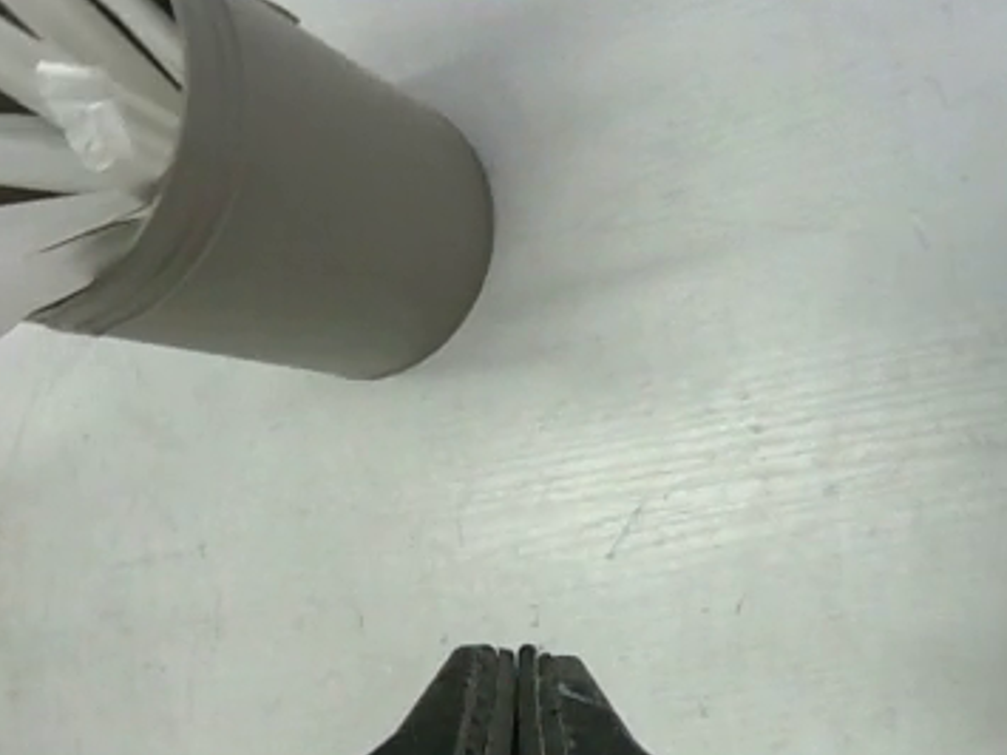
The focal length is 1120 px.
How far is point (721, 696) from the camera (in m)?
0.36
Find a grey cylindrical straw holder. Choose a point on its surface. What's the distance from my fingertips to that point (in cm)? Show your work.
Where the fingertips would meet: pixel (499, 617), depth ≈ 14.9 cm
Grey cylindrical straw holder: pixel (316, 231), depth ≈ 31.1 cm
Forward = object depth − fingertip depth = 31.1 − 14.9 = 16.2 cm
Right of the fingertips ≈ -5.4 cm
Down from the fingertips ≈ -8.7 cm
Distance = √(forward² + right² + down²) = √(16.2² + (-5.4)² + (-8.7)²) = 19.2 cm
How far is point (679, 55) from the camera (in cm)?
36.8
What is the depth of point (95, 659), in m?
0.47
